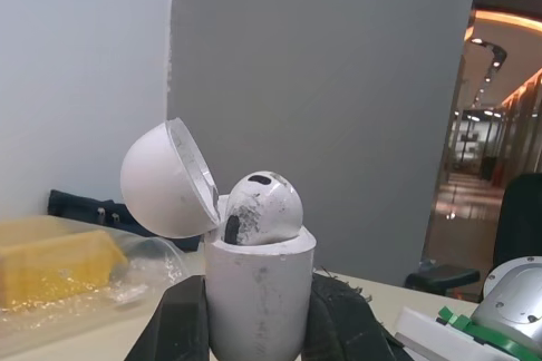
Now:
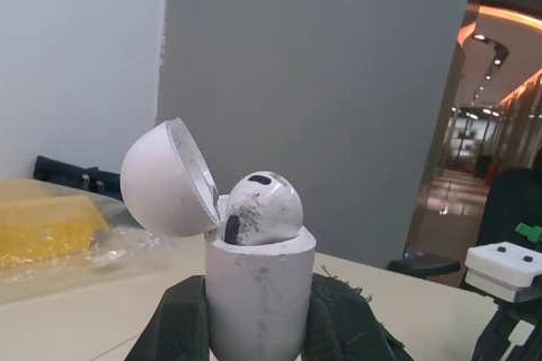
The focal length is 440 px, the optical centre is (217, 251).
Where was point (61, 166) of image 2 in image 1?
[76, 200]
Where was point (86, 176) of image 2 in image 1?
[101, 209]
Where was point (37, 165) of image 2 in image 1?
[51, 200]
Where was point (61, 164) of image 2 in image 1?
[76, 197]
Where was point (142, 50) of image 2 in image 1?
[147, 78]
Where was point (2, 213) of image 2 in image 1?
[22, 256]
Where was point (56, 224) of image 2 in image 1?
[75, 263]
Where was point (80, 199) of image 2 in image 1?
[98, 235]
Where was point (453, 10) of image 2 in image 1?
[456, 20]
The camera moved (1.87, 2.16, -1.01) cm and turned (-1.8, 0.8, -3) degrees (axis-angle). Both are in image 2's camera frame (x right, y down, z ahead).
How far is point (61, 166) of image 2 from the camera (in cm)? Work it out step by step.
Match in image 1: (76, 200)
Lens distortion: small
Without the rotation = (76, 200) rotated by (1.8, -0.8, 3) degrees = (72, 178)
Shift in y = 178 - 166 = 12 px
Pixels from centre = 178 - 251 = -73 px
Depth = (focal length × move down - pixels from centre × move ahead) / shift = (440 × 2.16 - (-73) × (-1.01)) / 12 = (950.4 - 73.73) / 12 = 876.67 / 12 = 73.1 cm
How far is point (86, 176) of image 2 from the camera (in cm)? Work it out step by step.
Match in image 1: (101, 209)
Lens distortion: small
Without the rotation = (101, 209) rotated by (1.8, -0.8, 3) degrees = (97, 189)
Shift in y = 189 - 176 = 13 px
Pixels from centre = 189 - 251 = -62 px
Depth = (focal length × move down - pixels from centre × move ahead) / shift = (440 × 2.16 - (-62) × (-1.01)) / 13 = (950.4 - 62.62) / 13 = 887.78 / 13 = 68.3 cm
